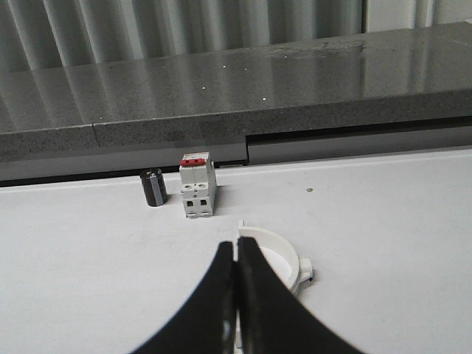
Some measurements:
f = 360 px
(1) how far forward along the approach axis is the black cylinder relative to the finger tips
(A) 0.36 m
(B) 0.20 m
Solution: A
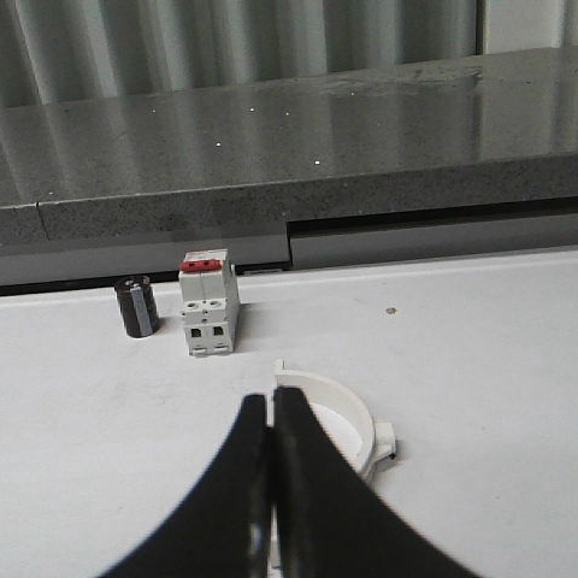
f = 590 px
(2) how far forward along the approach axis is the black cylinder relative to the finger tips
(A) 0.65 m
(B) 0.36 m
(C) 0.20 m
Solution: B
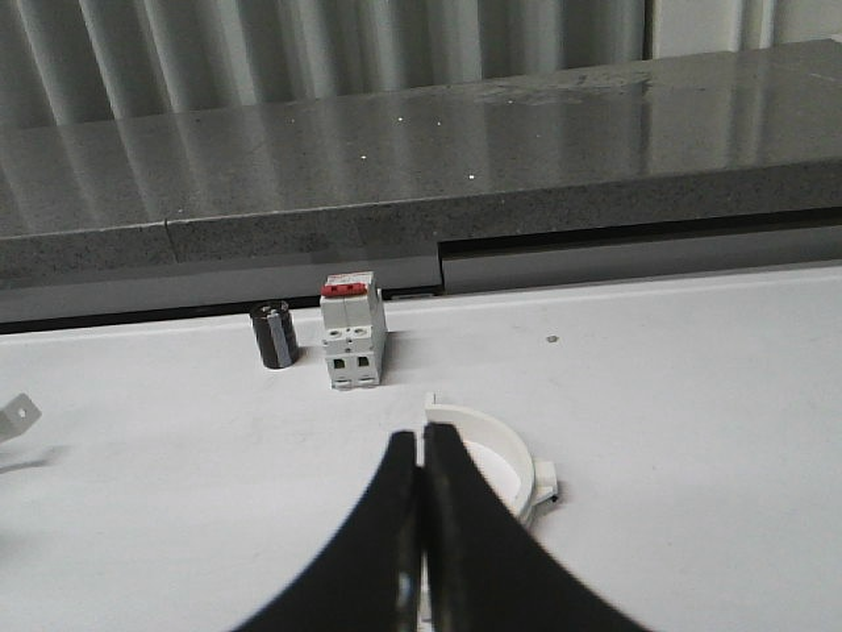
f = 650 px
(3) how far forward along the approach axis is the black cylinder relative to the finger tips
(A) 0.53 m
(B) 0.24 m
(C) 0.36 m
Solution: C
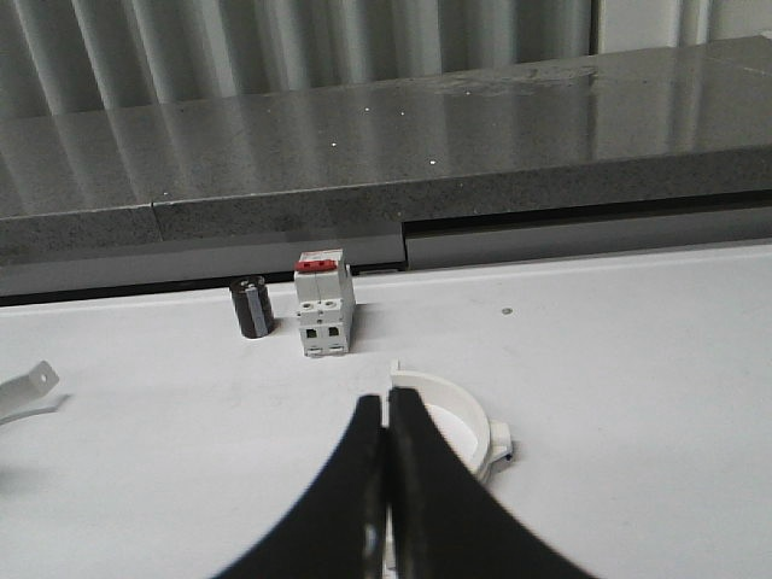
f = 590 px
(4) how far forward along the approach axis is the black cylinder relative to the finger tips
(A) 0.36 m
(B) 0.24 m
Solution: A
